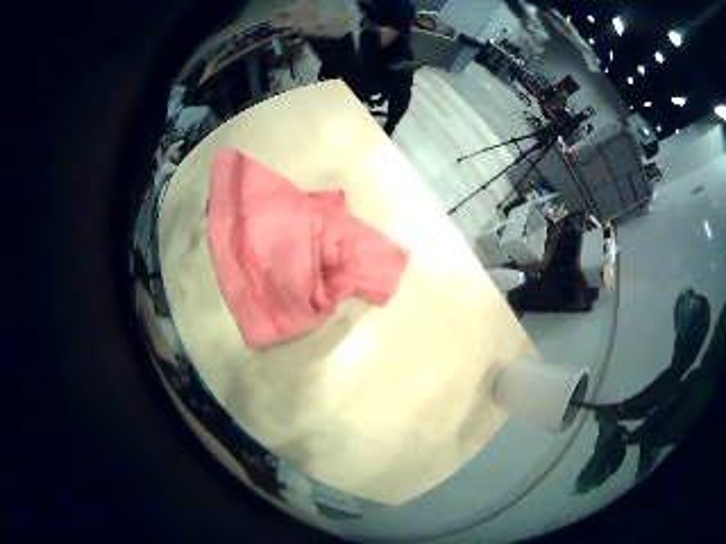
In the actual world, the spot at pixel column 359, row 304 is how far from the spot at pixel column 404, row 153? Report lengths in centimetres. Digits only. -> 136.5
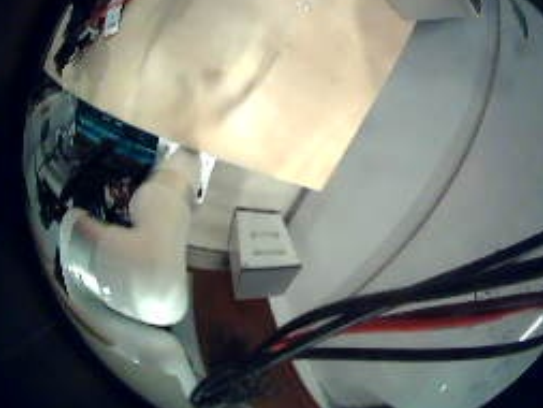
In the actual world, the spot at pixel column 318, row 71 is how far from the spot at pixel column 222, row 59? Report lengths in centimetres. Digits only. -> 18.8
